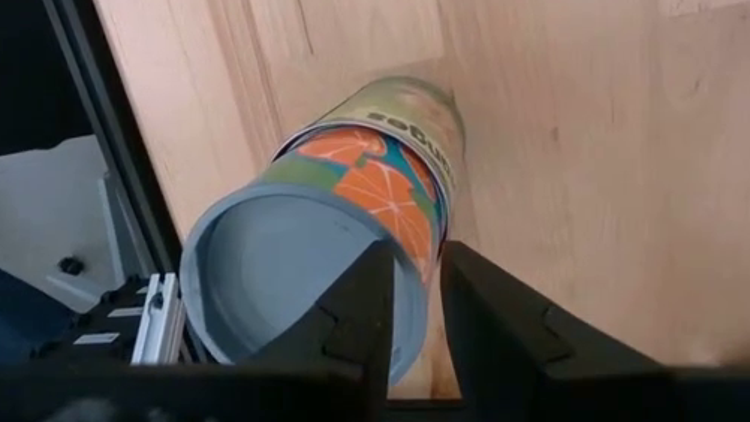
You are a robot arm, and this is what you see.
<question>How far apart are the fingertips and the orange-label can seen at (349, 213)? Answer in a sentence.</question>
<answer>From the end effector fingertips to the orange-label can seen at (349, 213) it is 2.0 centimetres.</answer>
